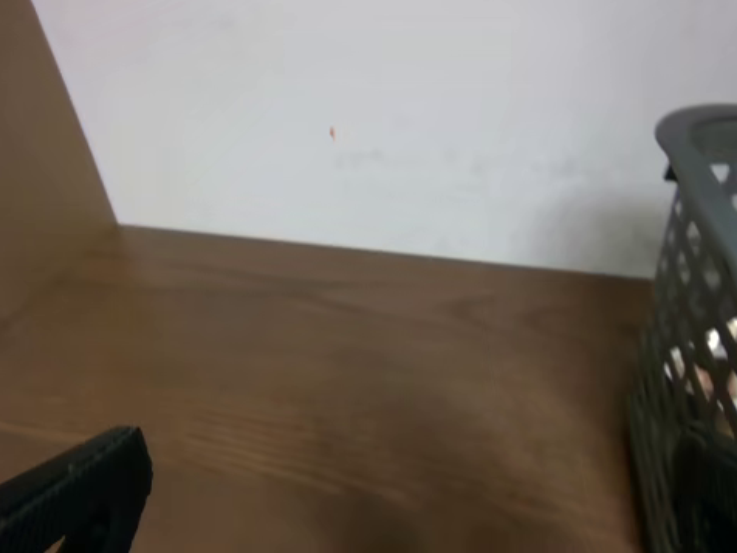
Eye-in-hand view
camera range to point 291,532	39.7 centimeters
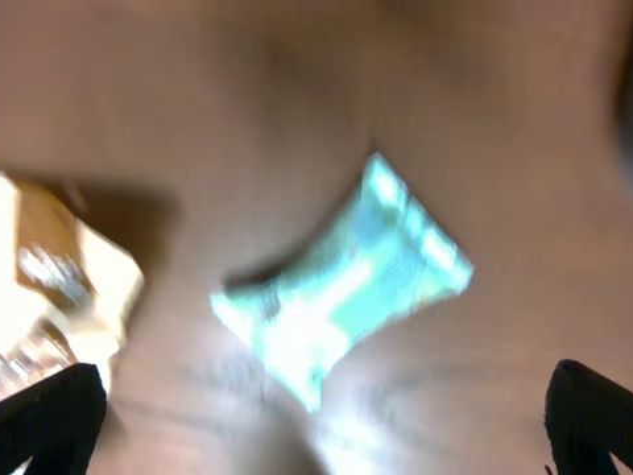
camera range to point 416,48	25.1 centimeters
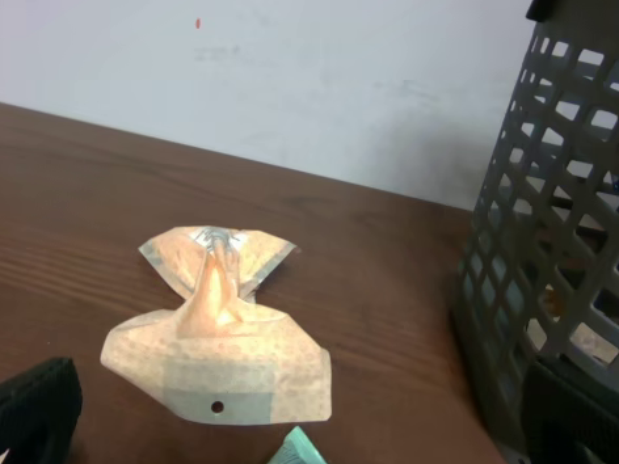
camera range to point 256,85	56.4 centimeters
